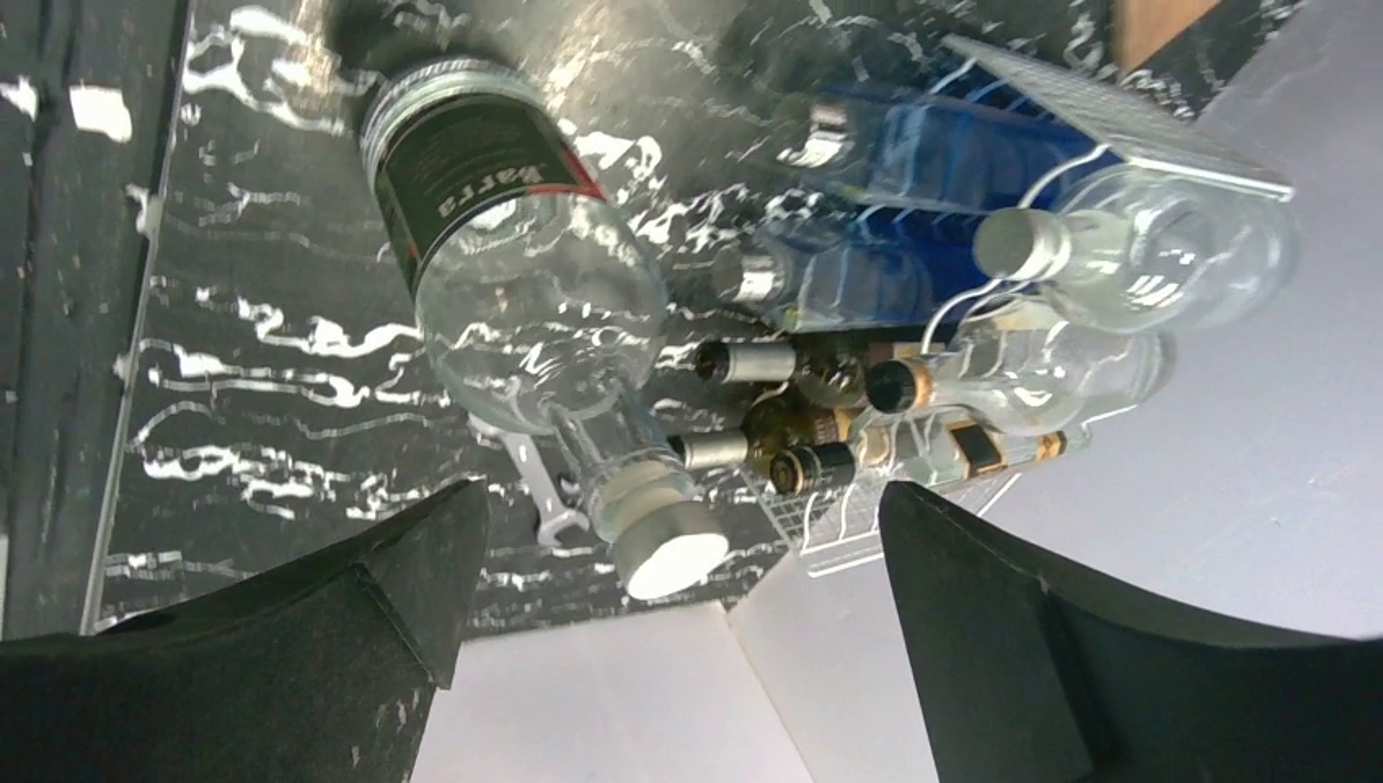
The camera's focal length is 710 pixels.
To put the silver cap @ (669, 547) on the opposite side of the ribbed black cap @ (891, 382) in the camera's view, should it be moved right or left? right
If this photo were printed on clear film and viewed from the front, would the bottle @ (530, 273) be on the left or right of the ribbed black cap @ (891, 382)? left
